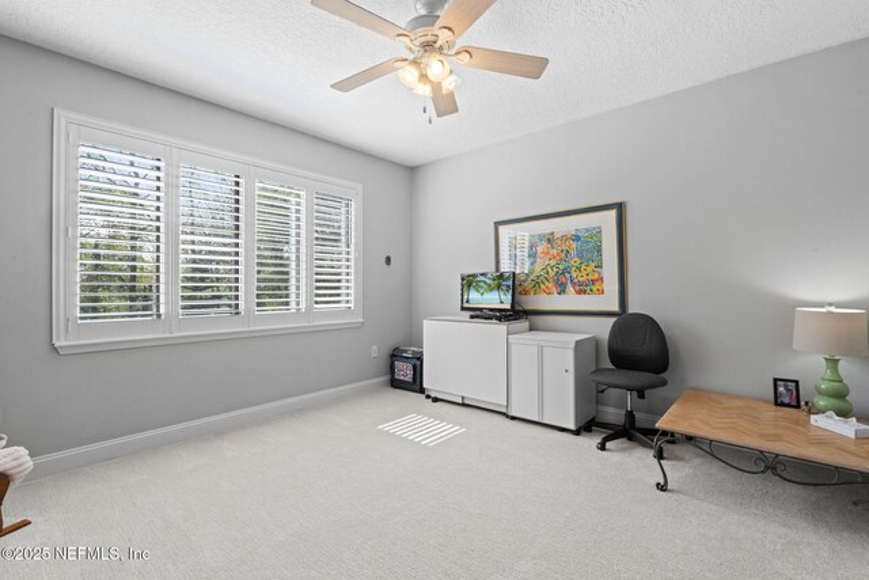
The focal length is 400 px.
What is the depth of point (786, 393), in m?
2.560
